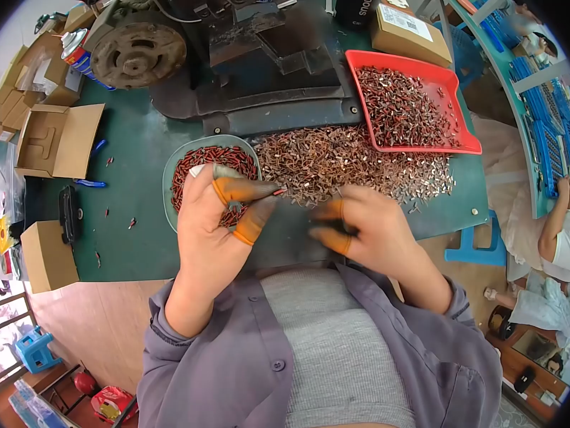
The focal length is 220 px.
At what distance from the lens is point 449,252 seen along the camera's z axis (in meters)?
1.02

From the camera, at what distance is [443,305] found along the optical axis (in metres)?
0.23

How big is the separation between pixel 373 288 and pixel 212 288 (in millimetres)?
174

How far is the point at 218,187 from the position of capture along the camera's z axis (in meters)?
0.16

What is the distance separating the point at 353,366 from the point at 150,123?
408 millimetres

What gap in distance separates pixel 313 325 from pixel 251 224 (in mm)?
118

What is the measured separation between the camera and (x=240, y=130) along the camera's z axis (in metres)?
0.27

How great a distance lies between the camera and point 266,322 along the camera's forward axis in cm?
21.5

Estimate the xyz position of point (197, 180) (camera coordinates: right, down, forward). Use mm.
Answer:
(-73, -28, 173)

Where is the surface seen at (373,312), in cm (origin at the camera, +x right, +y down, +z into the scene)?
(9.2, 9.8, 19.5)

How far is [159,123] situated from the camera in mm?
281

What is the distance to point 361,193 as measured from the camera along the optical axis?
21.4cm

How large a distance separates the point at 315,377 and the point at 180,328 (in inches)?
6.39

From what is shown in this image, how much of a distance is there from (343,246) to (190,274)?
0.15 m

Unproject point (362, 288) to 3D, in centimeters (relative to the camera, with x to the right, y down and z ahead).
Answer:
(9.0, 8.4, 23.2)

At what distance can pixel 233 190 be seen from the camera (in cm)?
16.4

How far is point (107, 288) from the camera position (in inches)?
38.60
